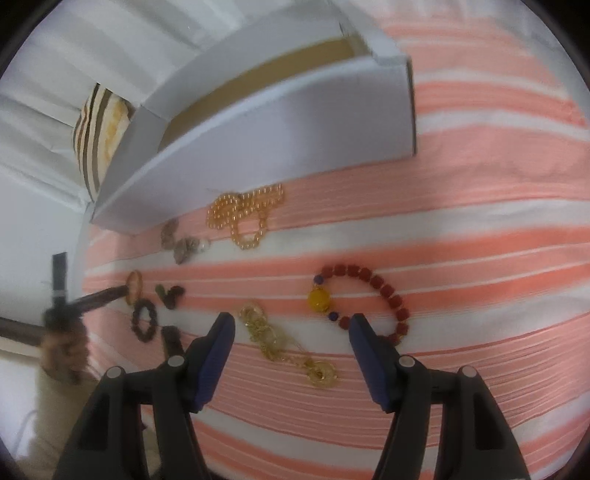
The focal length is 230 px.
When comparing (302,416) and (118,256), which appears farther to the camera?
(118,256)

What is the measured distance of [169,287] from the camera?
26.2 centimetres

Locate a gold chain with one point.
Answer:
[284,345]

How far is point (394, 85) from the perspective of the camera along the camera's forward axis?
0.104 meters

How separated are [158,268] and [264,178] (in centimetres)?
20.9

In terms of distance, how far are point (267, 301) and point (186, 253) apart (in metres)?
0.125

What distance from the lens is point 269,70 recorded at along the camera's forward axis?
1.016ft

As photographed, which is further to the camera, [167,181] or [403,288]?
[167,181]

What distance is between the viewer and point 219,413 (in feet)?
0.578

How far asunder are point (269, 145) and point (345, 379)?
0.186 metres

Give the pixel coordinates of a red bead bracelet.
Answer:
[372,292]

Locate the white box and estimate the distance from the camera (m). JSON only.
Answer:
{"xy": [295, 129], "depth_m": 0.149}

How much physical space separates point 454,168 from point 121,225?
45.2 centimetres

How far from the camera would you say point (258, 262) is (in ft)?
0.677

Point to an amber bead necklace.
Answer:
(245, 216)

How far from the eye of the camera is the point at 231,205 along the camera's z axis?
0.232m

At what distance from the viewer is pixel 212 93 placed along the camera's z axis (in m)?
0.380

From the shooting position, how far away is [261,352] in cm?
17.9

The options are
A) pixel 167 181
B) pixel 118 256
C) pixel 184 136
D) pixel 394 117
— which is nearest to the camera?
pixel 394 117

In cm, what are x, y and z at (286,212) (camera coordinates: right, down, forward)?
(-0.8, -2.5, 20.8)

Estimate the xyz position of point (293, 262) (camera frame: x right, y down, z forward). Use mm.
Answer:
(-2, 19, 190)
